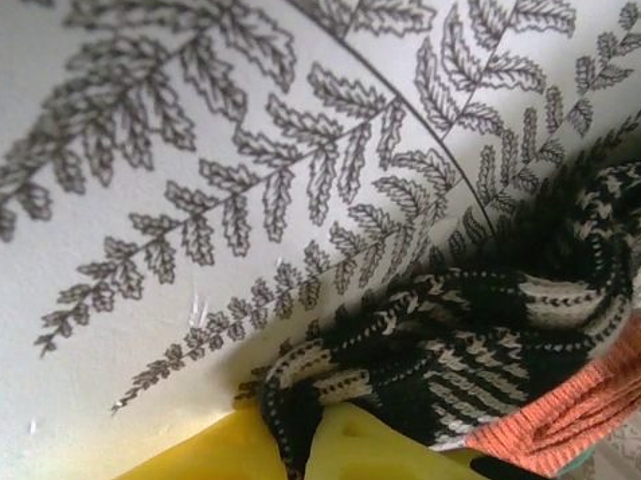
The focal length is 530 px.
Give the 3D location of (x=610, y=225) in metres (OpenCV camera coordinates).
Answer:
(0.050, -0.003, 0.093)

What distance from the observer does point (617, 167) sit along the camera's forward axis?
9.7 centimetres

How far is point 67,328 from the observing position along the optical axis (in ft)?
0.17

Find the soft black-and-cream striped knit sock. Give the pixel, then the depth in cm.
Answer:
(485, 336), 8.7 cm

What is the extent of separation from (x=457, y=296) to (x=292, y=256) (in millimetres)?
35

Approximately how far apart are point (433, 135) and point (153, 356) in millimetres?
44

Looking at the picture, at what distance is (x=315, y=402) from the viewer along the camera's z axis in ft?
0.28

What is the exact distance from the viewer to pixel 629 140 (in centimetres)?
10.6

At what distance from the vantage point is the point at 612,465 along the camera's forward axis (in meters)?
0.65

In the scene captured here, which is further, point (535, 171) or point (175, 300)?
point (535, 171)

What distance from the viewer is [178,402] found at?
0.07 metres

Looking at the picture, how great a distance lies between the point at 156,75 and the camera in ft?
0.13

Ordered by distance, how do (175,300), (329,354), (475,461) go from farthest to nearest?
1. (475,461)
2. (329,354)
3. (175,300)

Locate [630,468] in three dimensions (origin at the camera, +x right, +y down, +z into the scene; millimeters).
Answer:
(368, 271, 638)

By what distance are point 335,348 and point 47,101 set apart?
0.06 metres

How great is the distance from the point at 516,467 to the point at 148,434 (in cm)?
8.8

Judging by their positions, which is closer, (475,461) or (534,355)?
(534,355)

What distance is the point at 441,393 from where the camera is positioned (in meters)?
0.09
